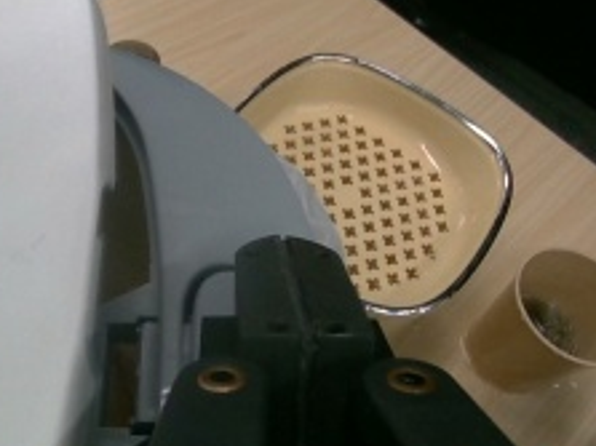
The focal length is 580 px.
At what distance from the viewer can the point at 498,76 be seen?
1.50m

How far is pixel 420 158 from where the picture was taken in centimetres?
34.7

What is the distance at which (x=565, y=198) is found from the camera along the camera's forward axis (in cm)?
50.2

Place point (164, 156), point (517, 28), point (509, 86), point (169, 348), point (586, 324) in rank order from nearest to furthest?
1. point (169, 348)
2. point (164, 156)
3. point (586, 324)
4. point (517, 28)
5. point (509, 86)

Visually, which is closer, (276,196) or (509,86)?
(276,196)

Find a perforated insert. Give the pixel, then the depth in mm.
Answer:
(370, 182), 330 mm

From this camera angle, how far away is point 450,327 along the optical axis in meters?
0.41

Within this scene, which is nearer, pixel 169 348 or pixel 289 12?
pixel 169 348

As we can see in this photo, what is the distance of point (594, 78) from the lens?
1.33 meters

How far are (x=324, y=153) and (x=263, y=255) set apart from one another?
24.7cm

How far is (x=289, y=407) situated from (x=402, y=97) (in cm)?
29.1

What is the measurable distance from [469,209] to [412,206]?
0.097 ft

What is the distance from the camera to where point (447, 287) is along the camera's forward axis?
0.27 metres

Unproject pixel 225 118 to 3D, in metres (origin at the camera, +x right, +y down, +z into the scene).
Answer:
(-0.017, -0.024, 0.136)

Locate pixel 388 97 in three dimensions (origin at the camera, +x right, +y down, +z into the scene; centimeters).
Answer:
(5.1, -7.2, 34.8)

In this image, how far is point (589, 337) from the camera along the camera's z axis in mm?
373

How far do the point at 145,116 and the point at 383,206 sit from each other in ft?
0.73

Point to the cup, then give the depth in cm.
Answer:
(557, 319), 39.1 cm

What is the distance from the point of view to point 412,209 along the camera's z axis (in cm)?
32.6
